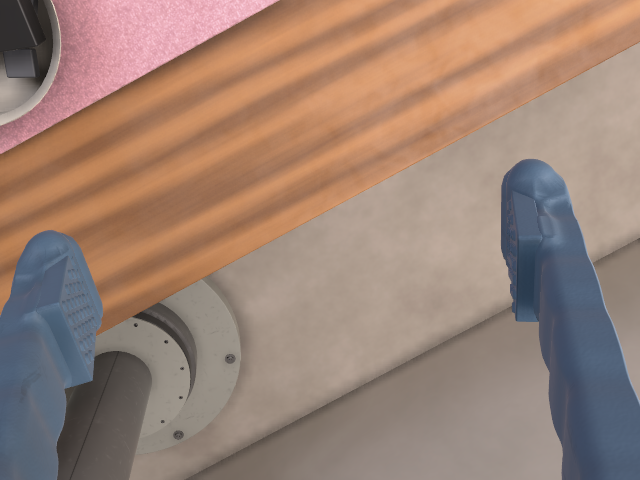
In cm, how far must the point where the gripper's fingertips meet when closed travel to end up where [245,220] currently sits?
41.3

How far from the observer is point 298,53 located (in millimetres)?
540

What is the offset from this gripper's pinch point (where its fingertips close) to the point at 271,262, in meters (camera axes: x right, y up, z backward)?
(-0.108, -0.054, -1.192)

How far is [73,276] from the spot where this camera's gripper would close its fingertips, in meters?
0.063

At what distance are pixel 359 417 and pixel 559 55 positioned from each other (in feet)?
3.428

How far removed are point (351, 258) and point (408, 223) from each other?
0.162m

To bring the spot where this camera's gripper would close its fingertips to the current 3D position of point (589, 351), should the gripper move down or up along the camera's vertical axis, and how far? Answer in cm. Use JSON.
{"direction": "down", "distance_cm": 1.9}

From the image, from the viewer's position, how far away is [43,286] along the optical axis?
14.7 centimetres

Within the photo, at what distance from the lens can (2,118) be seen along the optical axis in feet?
1.587

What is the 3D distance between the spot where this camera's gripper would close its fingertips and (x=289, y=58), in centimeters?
40.3

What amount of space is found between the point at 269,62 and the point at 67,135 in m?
0.200

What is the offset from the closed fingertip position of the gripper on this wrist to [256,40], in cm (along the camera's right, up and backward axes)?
(-5.1, 18.5, -35.5)

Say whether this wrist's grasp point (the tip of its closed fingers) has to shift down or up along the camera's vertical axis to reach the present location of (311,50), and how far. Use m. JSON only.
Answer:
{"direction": "up", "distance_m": 0.179}

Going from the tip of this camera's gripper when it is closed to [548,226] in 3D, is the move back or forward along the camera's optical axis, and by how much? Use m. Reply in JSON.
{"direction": "back", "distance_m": 0.039}

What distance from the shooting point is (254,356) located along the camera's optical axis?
4.727 ft

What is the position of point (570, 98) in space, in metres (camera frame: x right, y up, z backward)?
(0.588, 0.332, -1.347)

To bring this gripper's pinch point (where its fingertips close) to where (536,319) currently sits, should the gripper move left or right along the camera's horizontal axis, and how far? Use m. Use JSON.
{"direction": "right", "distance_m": 0.063}

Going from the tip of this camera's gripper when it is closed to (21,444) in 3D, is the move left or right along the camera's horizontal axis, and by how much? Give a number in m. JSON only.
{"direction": "left", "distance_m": 0.047}

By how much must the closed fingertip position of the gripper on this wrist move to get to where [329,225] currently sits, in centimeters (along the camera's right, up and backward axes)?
(3.1, 3.5, -118.4)

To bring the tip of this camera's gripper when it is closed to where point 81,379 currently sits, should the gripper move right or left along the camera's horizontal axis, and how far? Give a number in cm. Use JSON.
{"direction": "left", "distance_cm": 5.4}
